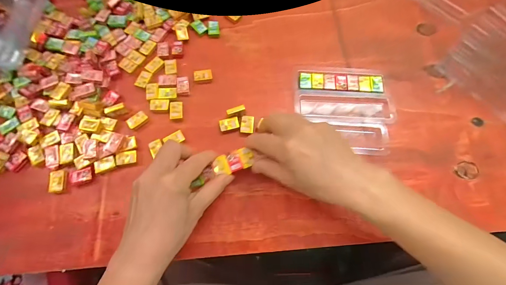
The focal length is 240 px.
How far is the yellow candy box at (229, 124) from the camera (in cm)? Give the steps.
Edges: (219, 126), (239, 122)
Actual size ≈ 2.8 cm
Size in pixels = √((239 − 219)² + (126 − 122)²) = 20 px
Distance from the camera = focal length × actual size ÷ size in pixels = 240 × 2.8 ÷ 20 = 33.6 cm
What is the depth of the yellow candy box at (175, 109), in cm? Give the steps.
Edges: (176, 101), (176, 120)
Actual size ≈ 2.6 cm
Size in pixels = 120 − 101 = 19 px
Distance from the camera = focal length × actual size ÷ size in pixels = 240 × 2.6 ÷ 19 = 32.8 cm
